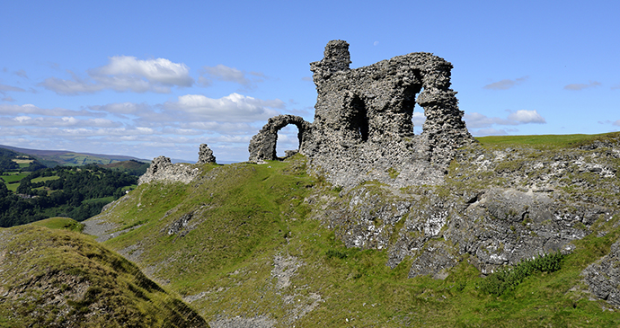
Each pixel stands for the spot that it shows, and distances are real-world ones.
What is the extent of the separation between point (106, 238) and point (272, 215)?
91.9 feet

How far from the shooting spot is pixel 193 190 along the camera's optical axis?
172 feet

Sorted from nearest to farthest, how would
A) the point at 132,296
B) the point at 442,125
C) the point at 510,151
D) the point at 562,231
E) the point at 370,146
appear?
the point at 132,296, the point at 562,231, the point at 510,151, the point at 442,125, the point at 370,146

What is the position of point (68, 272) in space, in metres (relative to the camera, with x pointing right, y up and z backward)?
(-7.86, -3.54, -11.17)

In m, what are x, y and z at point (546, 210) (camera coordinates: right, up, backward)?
(12.02, -2.37, -17.41)

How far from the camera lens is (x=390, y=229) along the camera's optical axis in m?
23.8

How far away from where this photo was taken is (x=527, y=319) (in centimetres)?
1372

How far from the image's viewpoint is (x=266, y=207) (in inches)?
1502

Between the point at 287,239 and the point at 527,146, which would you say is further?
the point at 287,239

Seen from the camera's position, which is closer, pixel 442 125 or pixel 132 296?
pixel 132 296

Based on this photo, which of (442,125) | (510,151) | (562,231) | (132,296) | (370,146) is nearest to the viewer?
(132,296)

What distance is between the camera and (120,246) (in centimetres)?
4191

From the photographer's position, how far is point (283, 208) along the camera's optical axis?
38062 mm

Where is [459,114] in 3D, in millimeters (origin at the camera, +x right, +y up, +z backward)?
(13076, 4319, -29969)

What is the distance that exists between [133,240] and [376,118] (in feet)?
108

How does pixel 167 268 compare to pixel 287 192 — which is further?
pixel 287 192

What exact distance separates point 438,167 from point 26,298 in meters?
26.6

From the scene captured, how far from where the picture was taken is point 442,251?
19.6 meters

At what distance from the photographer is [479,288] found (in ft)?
55.1

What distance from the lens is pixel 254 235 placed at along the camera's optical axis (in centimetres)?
3375

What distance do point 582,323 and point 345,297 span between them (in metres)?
11.4

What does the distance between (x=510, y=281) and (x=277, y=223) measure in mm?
23197

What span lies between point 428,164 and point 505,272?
45.1 ft
